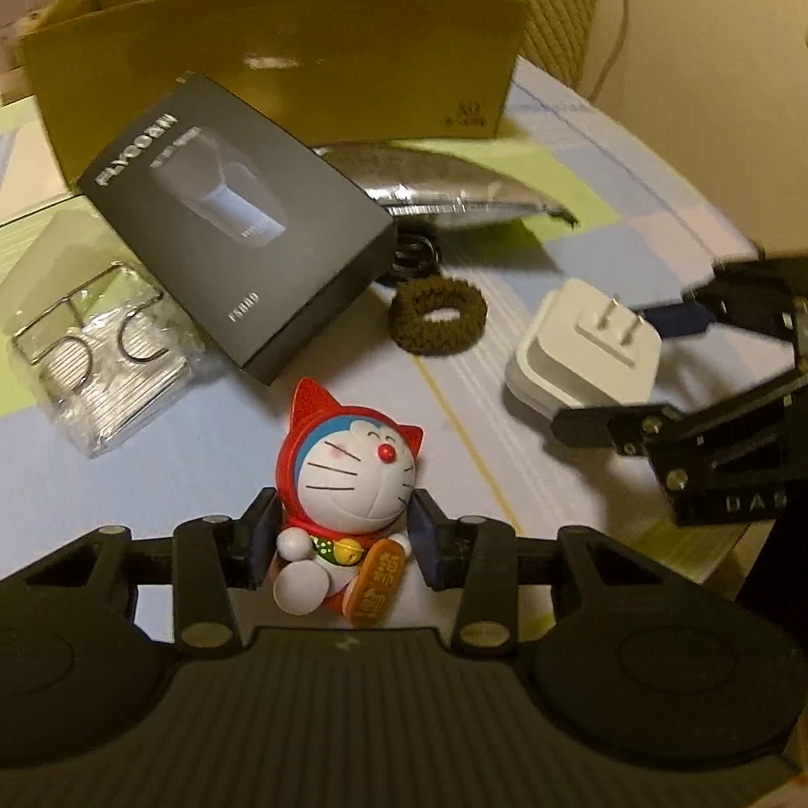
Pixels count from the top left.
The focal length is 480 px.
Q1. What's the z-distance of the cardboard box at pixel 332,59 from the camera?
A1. 25 cm.

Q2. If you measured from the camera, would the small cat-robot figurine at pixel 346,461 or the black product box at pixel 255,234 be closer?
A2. The small cat-robot figurine.

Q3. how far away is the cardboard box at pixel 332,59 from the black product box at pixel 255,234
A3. 18 cm.

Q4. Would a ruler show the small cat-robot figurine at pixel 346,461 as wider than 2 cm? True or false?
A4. True.

